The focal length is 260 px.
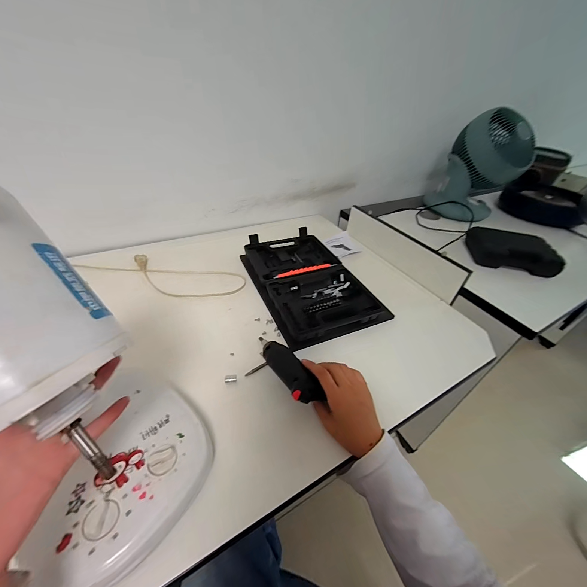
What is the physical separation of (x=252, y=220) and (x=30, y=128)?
497 mm

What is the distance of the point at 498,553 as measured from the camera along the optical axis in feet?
3.853

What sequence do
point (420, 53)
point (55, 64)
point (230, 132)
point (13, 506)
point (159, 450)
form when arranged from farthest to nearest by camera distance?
point (420, 53)
point (230, 132)
point (55, 64)
point (159, 450)
point (13, 506)

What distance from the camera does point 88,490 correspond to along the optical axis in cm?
27.4

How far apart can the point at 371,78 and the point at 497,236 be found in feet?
3.242

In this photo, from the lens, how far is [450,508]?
50.63 inches

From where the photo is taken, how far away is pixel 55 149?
50.4 centimetres

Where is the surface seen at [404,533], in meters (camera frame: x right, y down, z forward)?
(0.131, 0.285, 0.313)

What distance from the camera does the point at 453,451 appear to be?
131.2cm

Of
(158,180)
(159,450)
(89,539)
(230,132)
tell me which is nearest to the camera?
(89,539)

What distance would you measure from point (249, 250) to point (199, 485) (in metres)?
0.499

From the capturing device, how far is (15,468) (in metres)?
0.188

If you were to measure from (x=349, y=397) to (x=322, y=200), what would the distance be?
2.460 ft

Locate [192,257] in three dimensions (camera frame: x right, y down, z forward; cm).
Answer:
(-26.9, -9.5, 70.0)

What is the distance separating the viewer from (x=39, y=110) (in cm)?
47.9

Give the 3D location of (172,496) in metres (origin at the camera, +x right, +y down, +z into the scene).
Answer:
(-0.129, 0.217, 0.281)

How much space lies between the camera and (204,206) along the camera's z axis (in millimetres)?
751

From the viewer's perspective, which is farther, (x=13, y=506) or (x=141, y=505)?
(x=141, y=505)

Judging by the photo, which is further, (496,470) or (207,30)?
(496,470)

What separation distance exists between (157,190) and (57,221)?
8.90 inches

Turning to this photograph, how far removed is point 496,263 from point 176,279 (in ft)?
2.855

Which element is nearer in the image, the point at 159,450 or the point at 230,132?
the point at 159,450

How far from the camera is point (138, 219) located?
0.646m
